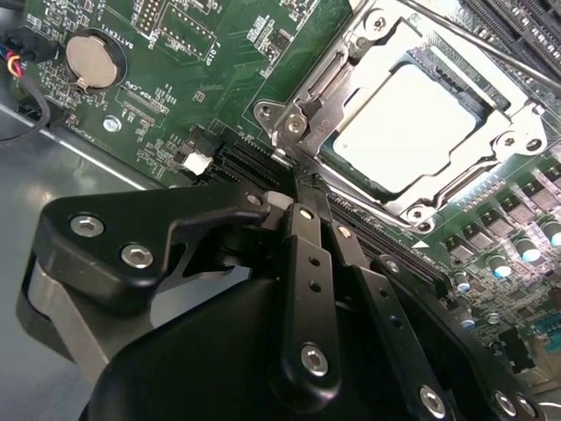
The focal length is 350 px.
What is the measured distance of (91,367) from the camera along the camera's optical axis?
64 millimetres

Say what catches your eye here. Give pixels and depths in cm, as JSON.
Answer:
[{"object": "silvery cpu cover", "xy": [326, 121], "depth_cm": 13.5}, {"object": "thin metal lever rod", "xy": [498, 53], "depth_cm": 11.8}, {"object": "coin battery", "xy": [90, 60], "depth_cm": 13.3}]

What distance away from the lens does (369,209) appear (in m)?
0.164

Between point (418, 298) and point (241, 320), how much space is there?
6.0cm

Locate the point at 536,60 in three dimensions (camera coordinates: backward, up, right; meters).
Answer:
(-0.120, 0.052, 0.090)

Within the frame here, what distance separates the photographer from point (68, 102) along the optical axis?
0.152 m

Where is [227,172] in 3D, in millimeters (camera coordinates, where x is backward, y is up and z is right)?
(-157, 17, -23)

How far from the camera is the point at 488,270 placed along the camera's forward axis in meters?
0.182

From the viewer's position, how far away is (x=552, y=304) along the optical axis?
19.1 centimetres

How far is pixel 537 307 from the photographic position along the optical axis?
19.3 cm

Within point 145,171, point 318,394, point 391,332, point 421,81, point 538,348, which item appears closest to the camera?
point 318,394

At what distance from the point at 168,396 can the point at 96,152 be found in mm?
141

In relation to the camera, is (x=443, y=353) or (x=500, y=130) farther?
(x=500, y=130)

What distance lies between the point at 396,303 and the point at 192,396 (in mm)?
59

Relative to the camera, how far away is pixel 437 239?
0.173m

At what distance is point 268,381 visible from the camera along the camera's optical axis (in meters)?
0.063

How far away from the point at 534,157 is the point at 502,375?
0.323 ft

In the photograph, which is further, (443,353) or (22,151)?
(22,151)
